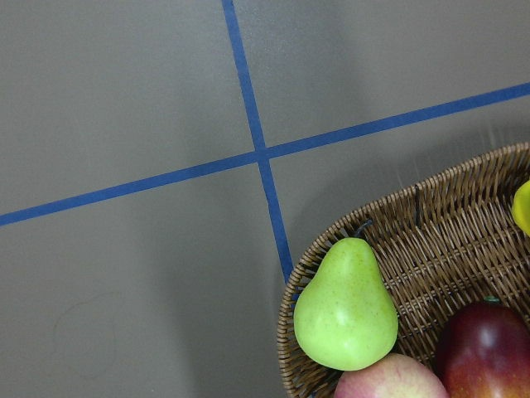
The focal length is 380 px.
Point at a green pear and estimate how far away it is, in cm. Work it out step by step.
Location: (346, 307)
Edge pixels: (326, 253), (359, 369)
Size in the image = sqrt((359 - 326)^2 + (369 - 253)^2) = 121 px
Real size: about 8.3 cm
Distance from the camera = focal length * real size / size in the image = 380 * 8.3 / 121 = 26.1 cm
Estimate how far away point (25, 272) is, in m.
0.372
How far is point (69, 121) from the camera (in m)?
0.368
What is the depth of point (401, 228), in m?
0.316
